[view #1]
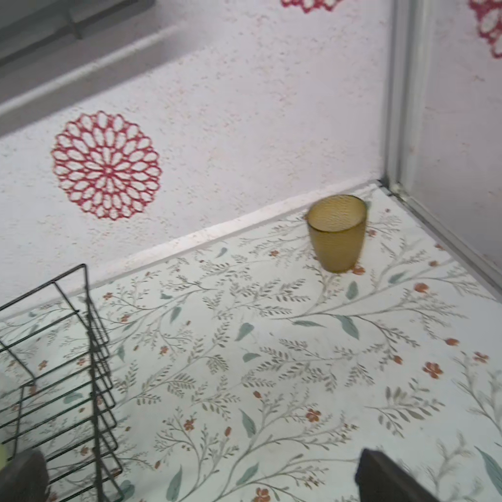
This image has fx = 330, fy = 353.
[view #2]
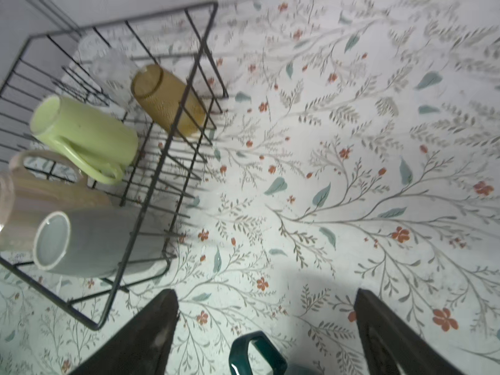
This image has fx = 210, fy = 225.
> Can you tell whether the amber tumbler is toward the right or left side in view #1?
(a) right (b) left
(a)
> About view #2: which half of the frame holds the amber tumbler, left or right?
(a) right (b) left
(b)
